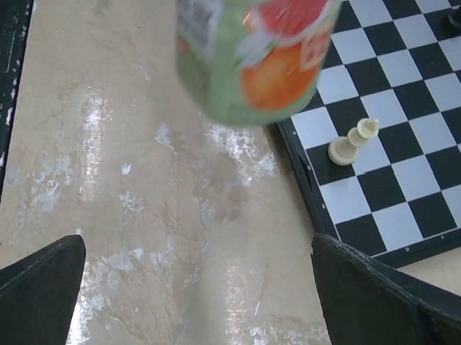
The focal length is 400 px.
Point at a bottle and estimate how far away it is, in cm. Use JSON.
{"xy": [263, 30], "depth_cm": 18.5}
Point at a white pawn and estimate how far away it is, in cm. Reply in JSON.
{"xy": [354, 140], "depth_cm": 31.8}
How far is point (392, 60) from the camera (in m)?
0.386
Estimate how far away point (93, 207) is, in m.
0.349
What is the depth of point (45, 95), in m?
0.375
